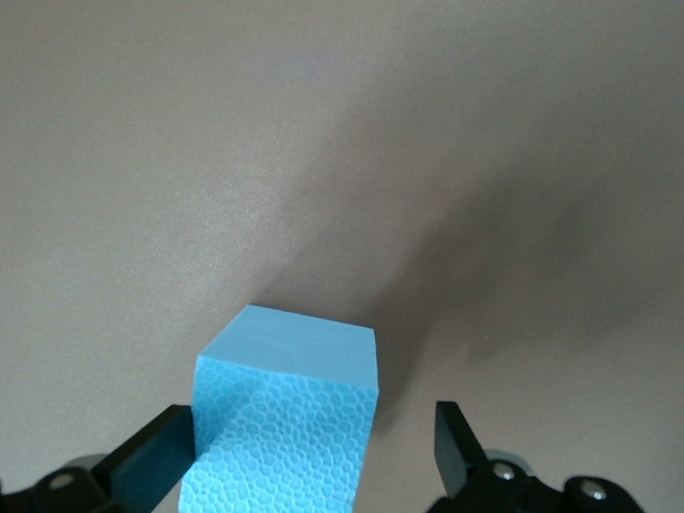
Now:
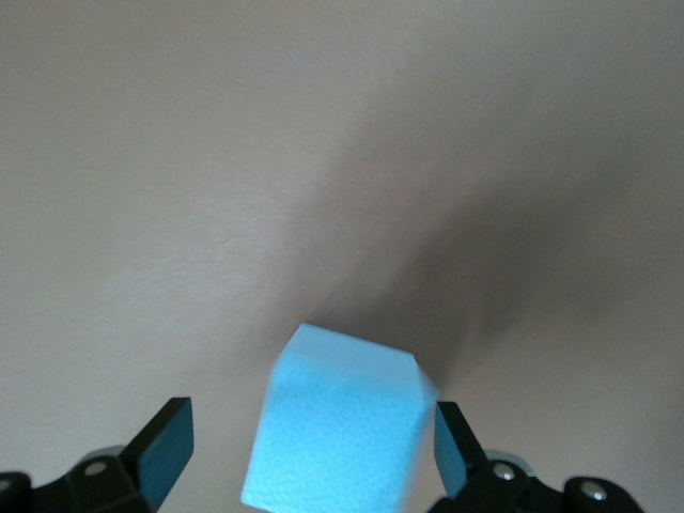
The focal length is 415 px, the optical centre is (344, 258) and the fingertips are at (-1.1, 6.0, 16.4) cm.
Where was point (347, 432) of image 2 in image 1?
[292, 423]
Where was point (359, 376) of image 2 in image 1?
[303, 358]
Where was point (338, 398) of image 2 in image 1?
[276, 384]
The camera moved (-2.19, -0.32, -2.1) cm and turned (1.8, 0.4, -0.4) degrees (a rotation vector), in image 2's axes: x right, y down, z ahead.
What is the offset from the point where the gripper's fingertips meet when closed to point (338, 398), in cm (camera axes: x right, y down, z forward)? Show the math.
Match in image 1: (276, 384)
Lens distortion: small
With the camera's turn undone = (276, 384) rotated by (-1.8, -0.4, 0.4) degrees = (271, 398)
Shift in x = 271 − 338 = -67 px
Pixels from centre = 271 − 344 = -73 px
Depth = (focal length × move right − pixels from centre × move ahead) ÷ shift = (415 × (-2.19) − (-73) × (-2.1)) ÷ (-67) = (-908.85 − 153.3) ÷ (-67) = -1062.15 ÷ (-67) = 15.9 cm
Right of the camera = (x − centre x) × depth ÷ focal length = (338 − 344) × 15.9 ÷ 415 = -0.2 cm
Down from the camera = (y − centre y) × depth ÷ focal length = (398 − 258) × 15.9 ÷ 415 = 5.4 cm
From the fingertips = (right, down, depth) − fingertips = (-0.2, 5.4, 15.9) − (-1.1, 6.0, 16.4) = (0.9, -0.6, -0.5) cm
Between the fingers? yes
